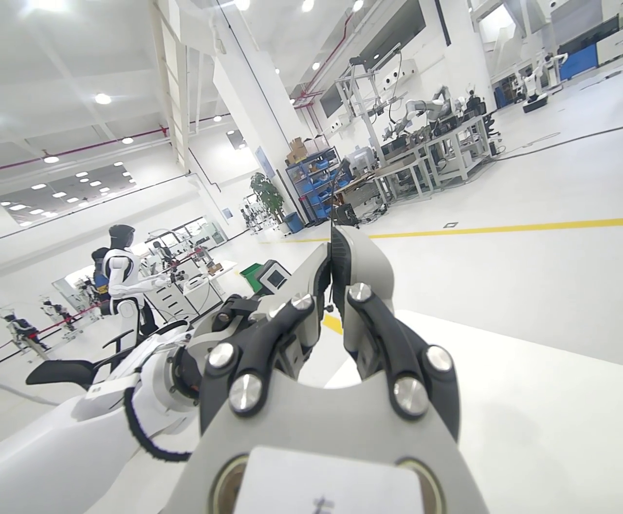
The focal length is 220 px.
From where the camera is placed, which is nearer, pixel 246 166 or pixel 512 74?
pixel 512 74

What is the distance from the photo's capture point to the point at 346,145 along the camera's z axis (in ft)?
20.041

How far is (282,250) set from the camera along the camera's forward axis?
14.955 feet

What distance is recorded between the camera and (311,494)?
0.042 metres

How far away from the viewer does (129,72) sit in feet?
15.391

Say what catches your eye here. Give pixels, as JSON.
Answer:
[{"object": "thin black zip tie", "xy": [332, 214]}]

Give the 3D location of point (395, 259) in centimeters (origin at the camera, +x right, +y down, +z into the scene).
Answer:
(68.1, 19.7, 224.8)

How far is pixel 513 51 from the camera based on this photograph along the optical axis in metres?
4.981

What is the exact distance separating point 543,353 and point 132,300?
9.719 feet

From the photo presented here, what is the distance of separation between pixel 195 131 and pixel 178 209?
249.3 cm

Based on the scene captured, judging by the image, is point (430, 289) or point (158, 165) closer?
point (430, 289)

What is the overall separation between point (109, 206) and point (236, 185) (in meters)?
3.207

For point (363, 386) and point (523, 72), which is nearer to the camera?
point (363, 386)

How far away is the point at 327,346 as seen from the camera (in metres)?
1.520

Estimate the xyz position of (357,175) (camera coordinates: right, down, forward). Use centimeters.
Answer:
(51.7, -125.3, 417.8)

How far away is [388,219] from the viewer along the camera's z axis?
3.458 metres

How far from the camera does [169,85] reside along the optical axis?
17.292 ft

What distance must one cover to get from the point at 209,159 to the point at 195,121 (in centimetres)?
116.8
